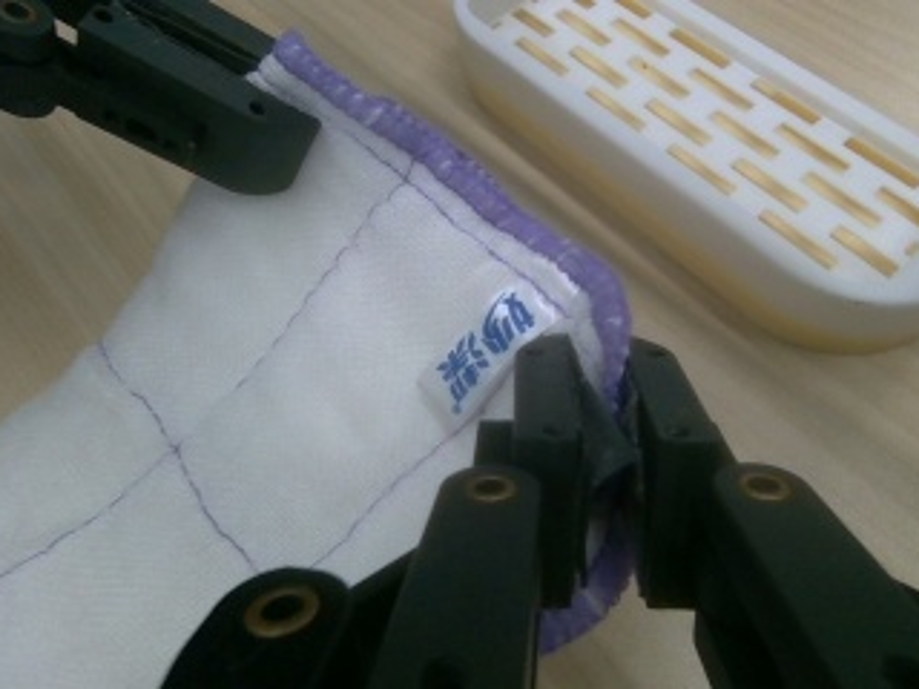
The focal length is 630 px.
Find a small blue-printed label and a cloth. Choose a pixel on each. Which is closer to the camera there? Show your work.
Small blue-printed label: pixel (460, 380), depth ≈ 9.9 cm
Cloth: pixel (242, 440), depth ≈ 12.5 cm
Depths: 9.9 < 12.5
Answer: small blue-printed label
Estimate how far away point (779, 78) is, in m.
0.18
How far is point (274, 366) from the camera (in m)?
0.13
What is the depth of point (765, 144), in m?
0.17
